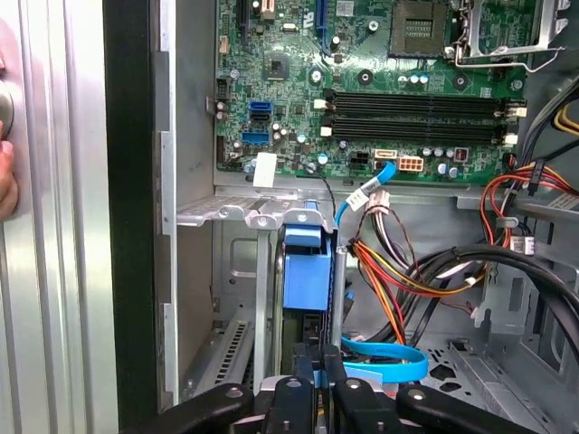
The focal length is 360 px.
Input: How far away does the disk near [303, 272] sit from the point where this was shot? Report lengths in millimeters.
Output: Approximately 167 millimeters
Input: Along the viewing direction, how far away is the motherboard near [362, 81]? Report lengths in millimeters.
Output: Approximately 283 millimeters
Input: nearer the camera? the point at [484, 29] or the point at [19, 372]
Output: The point at [484, 29]
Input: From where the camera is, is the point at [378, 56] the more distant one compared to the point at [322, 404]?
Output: Yes
